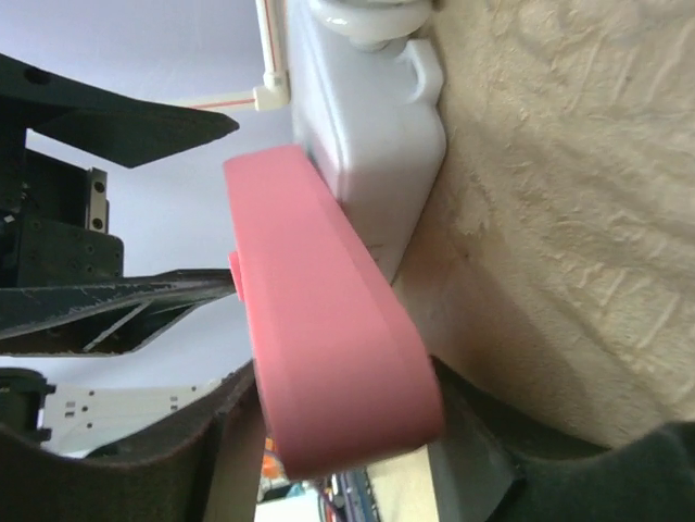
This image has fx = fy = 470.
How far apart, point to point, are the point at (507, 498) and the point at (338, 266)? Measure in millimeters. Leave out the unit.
54
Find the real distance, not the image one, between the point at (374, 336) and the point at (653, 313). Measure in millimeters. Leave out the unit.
43
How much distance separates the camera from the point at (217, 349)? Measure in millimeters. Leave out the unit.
923
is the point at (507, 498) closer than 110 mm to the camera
Yes
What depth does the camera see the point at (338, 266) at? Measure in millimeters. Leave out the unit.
103
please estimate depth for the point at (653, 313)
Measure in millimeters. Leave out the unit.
62
